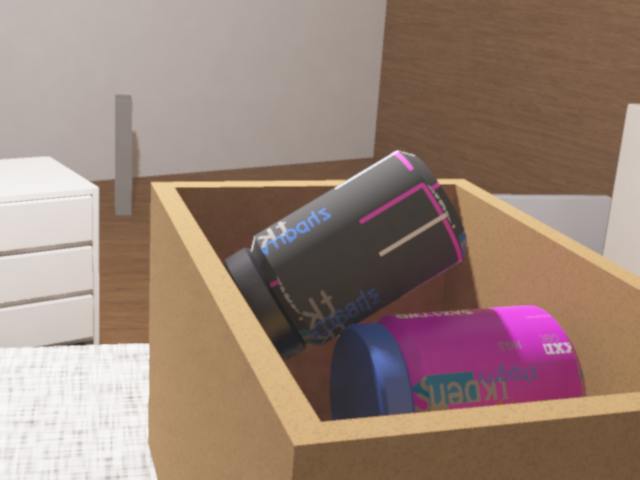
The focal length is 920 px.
(1) how about the spot at pixel (367, 355), is it farther than 20 cm from the camera
Write 1 for yes and 0 for no.
Solution: 1
(2) If I drew a straight line from the jar near (348, 253) to the spot at pixel (342, 355), how long would it be, in cm? Number only.
Solution: 5.2
(3) Which one is closer up, the jar near (348, 253) or the spot at pixel (273, 170)?
Solution: jar near (348, 253)
(4) How far does the camera sit from the spot at pixel (510, 216), in cm? Number only.
Solution: 51.5
